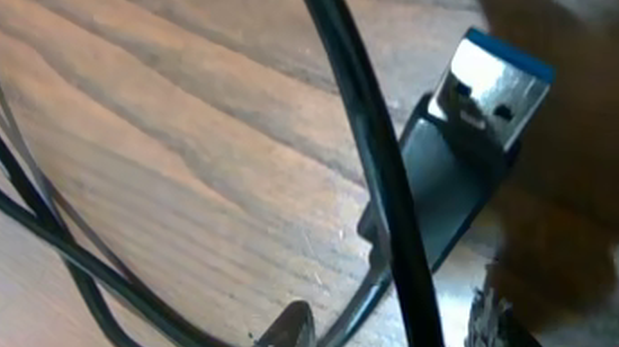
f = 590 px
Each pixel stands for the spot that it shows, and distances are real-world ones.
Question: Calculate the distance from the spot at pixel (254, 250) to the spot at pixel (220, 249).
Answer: About 0.5 in apart.

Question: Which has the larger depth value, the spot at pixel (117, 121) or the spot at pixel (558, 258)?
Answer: The spot at pixel (117, 121), I'd say.

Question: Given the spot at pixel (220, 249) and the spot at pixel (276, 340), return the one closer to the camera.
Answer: The spot at pixel (276, 340) is closer to the camera.

